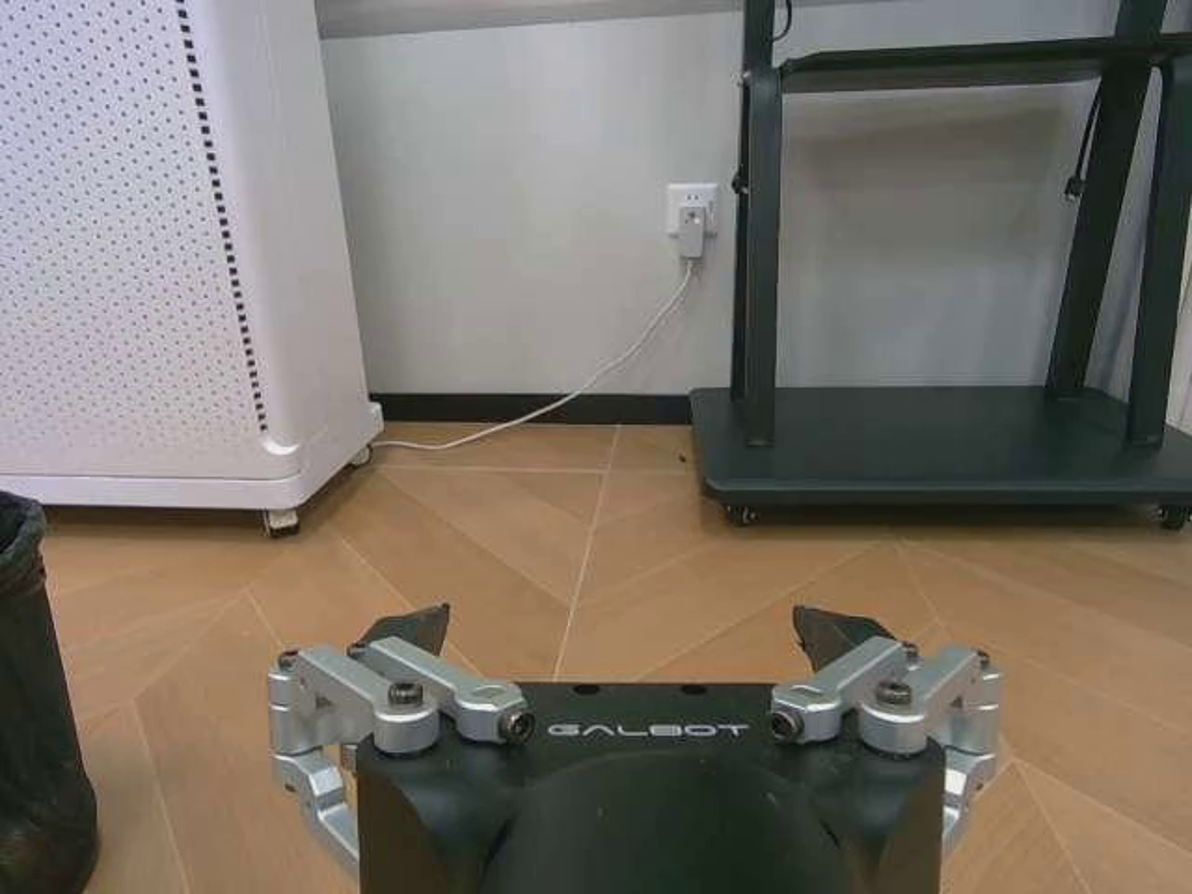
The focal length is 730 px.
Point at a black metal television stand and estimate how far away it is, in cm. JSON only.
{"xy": [1056, 442], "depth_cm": 101.8}
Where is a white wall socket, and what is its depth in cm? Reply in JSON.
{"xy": [680, 194], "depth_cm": 124.6}
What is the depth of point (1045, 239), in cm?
120.3
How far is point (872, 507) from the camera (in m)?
1.032
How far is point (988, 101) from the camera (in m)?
1.140
